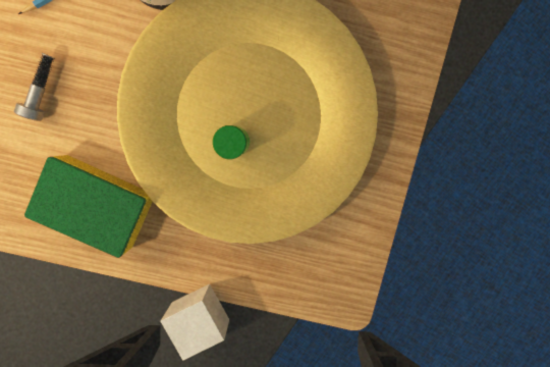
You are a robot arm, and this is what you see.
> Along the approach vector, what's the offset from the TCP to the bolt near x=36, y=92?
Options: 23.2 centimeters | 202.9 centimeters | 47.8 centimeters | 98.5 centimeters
23.2 centimeters
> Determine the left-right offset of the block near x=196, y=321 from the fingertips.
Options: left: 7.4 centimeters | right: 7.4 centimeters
left: 7.4 centimeters
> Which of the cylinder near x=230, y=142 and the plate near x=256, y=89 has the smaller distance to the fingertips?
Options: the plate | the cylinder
the cylinder
